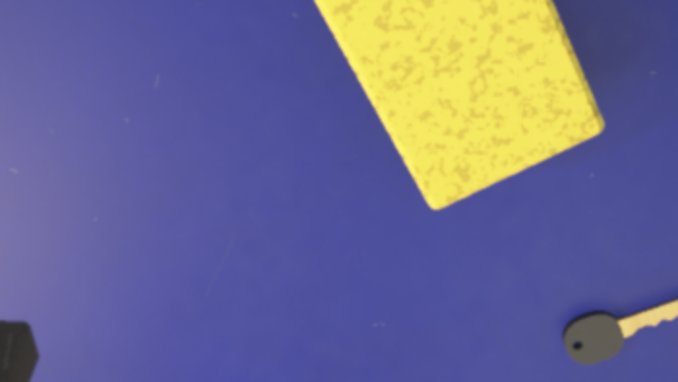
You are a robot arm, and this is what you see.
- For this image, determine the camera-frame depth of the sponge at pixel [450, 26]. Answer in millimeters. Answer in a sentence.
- Along the camera's viewing axis, the sponge at pixel [450, 26] is 230 millimeters out.
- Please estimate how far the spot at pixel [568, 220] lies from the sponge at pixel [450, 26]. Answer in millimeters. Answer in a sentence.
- The sponge at pixel [450, 26] lies at a distance from the spot at pixel [568, 220] of about 94 millimeters.
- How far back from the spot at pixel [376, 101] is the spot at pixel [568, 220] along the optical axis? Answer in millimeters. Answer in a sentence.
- Depth-wise, the spot at pixel [568, 220] exceeds the spot at pixel [376, 101] by 47 millimeters.
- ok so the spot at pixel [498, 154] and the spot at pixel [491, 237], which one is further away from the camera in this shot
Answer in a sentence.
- Of the spot at pixel [498, 154] and the spot at pixel [491, 237], the more remote from the camera is the spot at pixel [491, 237].
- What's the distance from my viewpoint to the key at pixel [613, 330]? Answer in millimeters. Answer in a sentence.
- From where the picture was taken, the key at pixel [613, 330] is about 305 millimeters away.
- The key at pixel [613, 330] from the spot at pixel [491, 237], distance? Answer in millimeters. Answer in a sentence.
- The key at pixel [613, 330] and the spot at pixel [491, 237] sit about 61 millimeters from each other.
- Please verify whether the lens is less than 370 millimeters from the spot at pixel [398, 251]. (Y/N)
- Y.
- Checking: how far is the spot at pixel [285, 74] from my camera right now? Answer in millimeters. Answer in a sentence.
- The spot at pixel [285, 74] has a depth from the camera of 266 millimeters.
